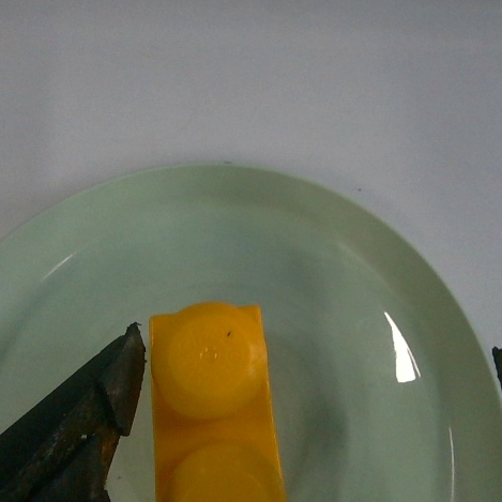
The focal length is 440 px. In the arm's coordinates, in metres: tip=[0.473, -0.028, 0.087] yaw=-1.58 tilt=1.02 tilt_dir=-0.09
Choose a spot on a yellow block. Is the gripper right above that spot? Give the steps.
Yellow block: at (212, 407)
Going straight down, the gripper lands at: (290, 395)
Offset right in the picture ≈ -0.024 m
Offset up in the picture ≈ -0.011 m
Picture right, in the arm's axes = (cos(yaw), sin(yaw)) = (cos(-1.58), sin(-1.58)) = (-0.009, -1.000)
Picture up, in the arm's axes = (-sin(yaw), cos(yaw)) = (1.000, -0.009)
Move = offset right × picture right + offset up × picture up = -0.024 × (-0.009, -1.000) + (-0.011) × (1.000, -0.009) = (-0.011, 0.024) m
Target = tip + move = (0.473, -0.028) + (-0.011, 0.024) = (0.462, -0.004) m
Length of the move = √((-0.011)² + 0.024²) = 0.026 m
Lined up (within 0.02 m)? 0.026 ≥ 0.02, so no
